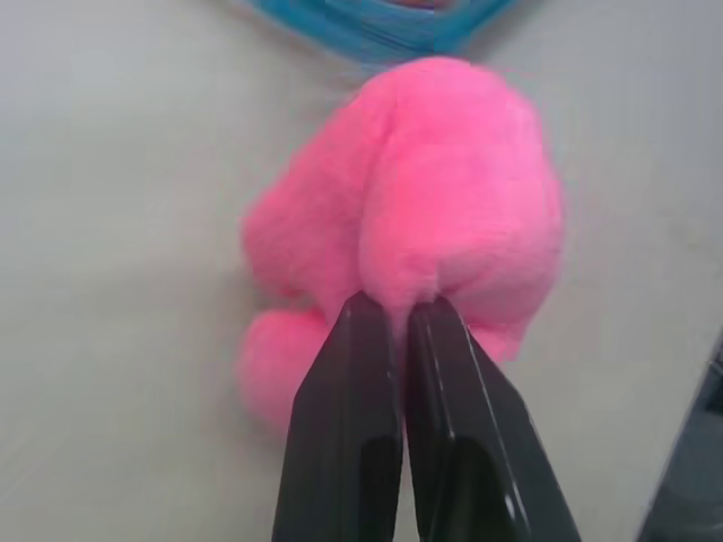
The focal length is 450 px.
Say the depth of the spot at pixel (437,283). 8.3 centimetres.
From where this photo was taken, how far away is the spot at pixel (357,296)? 7.9 centimetres.
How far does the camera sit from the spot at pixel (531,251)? 8.8 centimetres.
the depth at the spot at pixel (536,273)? 9.1 centimetres.
